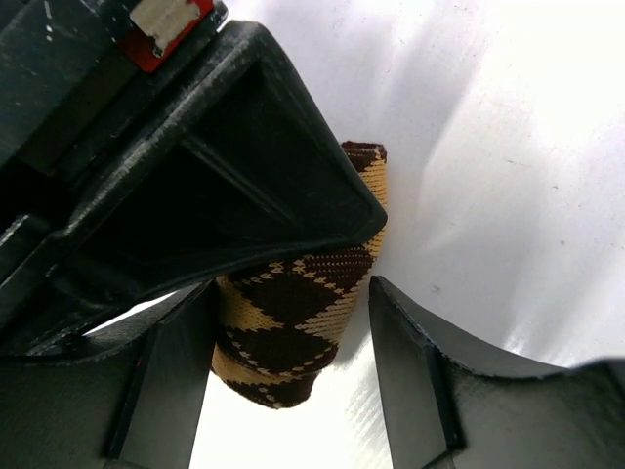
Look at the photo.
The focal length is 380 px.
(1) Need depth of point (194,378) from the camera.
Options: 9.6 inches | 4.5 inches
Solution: 4.5 inches
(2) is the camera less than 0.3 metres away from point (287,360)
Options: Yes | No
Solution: Yes
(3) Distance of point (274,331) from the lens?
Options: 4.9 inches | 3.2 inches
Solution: 4.9 inches
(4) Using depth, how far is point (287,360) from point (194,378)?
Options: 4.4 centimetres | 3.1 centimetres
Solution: 3.1 centimetres
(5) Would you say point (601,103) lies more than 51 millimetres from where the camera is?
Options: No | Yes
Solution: Yes
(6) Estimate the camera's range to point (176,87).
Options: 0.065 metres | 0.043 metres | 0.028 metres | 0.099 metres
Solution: 0.065 metres
